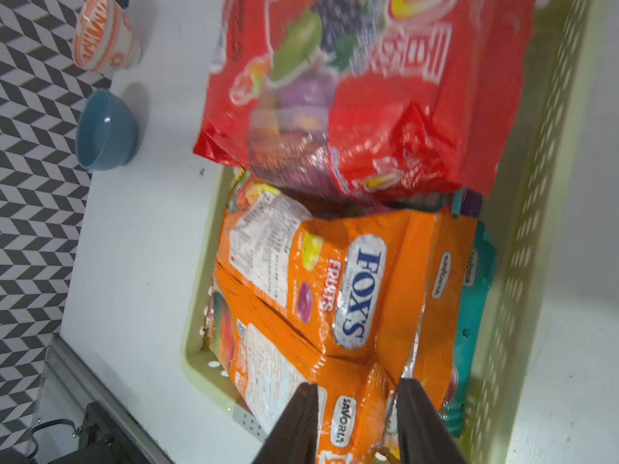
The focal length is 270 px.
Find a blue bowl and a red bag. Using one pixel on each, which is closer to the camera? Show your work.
Blue bowl: pixel (117, 135), depth: about 38.8 cm
Red bag: pixel (342, 107), depth: about 10.8 cm
Depths: 10.8 < 38.8
Closer to the camera: red bag
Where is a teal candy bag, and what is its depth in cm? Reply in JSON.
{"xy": [479, 272], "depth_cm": 16.2}
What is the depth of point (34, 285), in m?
0.47
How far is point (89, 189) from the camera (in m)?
0.51
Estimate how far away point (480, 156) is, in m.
0.10
